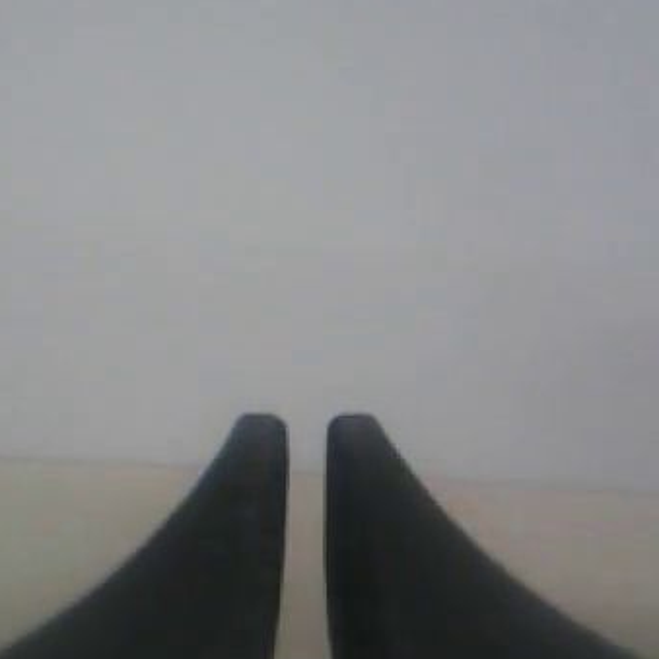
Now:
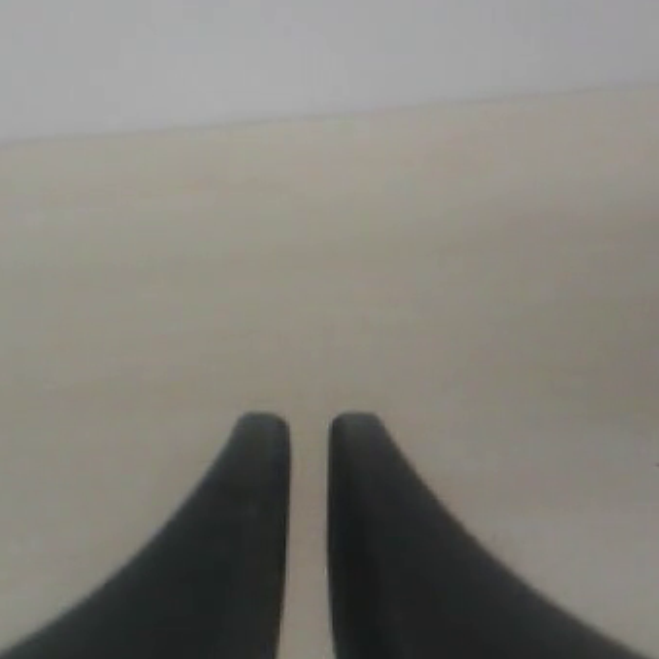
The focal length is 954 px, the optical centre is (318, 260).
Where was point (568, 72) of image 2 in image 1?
[503, 466]
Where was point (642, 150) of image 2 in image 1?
[568, 558]
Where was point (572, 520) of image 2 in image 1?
out of view
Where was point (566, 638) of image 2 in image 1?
on the gripper
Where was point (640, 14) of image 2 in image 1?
[570, 424]
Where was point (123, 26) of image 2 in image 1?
[97, 364]
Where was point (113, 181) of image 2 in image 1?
[55, 514]
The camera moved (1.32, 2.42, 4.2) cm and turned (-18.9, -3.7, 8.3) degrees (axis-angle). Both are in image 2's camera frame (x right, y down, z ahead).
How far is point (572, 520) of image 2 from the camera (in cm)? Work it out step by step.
In image 1: out of view, so can't triangulate
Depth ≈ 35.3 cm
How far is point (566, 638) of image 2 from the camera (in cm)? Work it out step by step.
In image 1: it moves with the camera, so can't triangulate
Depth ≈ 6.9 cm
